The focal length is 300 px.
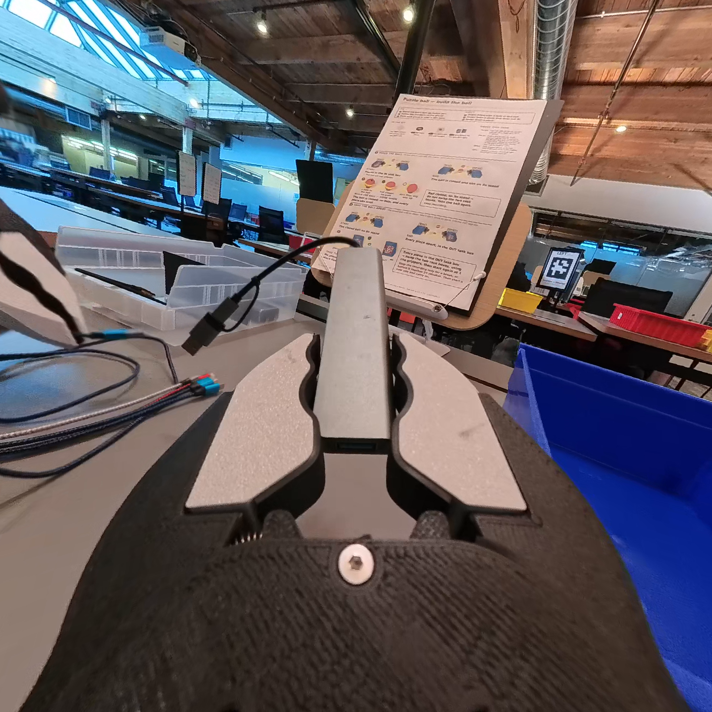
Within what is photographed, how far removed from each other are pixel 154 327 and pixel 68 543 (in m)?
0.25

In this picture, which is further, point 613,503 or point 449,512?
point 613,503

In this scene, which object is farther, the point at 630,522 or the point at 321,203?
the point at 321,203

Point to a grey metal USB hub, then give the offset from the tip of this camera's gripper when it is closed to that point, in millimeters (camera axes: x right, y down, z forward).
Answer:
(356, 346), offset (0, 4, -22)

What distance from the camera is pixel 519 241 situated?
46.3cm

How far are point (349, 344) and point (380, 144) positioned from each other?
63.0 cm

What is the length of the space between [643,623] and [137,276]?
2.011 feet

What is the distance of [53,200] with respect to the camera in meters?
1.24

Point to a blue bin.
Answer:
(616, 462)

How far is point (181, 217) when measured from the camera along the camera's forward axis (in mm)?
3024

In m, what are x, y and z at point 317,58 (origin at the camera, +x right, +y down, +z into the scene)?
(-0.572, -4.433, 4.450)

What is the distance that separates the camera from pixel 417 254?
502mm

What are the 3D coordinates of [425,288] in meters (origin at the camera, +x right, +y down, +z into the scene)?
(0.112, -0.108, 0.481)

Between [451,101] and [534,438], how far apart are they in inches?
27.56

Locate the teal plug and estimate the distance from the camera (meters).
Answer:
(111, 333), 0.238 meters

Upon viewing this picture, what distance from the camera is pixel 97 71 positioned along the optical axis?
16.073ft

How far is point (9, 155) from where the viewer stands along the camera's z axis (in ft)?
13.63

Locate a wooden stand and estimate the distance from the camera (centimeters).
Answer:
[509,261], 46.1 centimeters

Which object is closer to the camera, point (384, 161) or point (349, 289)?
point (349, 289)

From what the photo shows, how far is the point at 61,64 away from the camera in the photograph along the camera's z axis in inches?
181.48

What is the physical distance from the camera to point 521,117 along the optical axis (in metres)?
0.53
